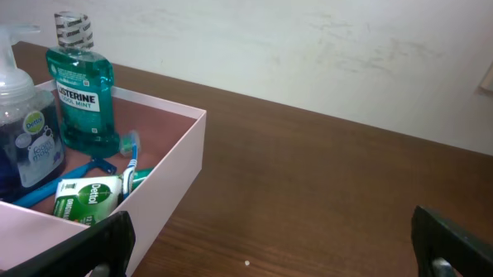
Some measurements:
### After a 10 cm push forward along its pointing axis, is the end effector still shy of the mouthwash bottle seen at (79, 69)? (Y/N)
Y

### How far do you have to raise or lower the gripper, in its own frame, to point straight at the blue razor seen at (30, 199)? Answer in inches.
4.3 in down

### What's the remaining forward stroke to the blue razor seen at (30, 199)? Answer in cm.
Approximately 14.2 cm

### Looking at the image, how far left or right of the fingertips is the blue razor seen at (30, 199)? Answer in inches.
9.3 in left

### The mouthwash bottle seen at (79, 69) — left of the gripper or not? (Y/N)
Y

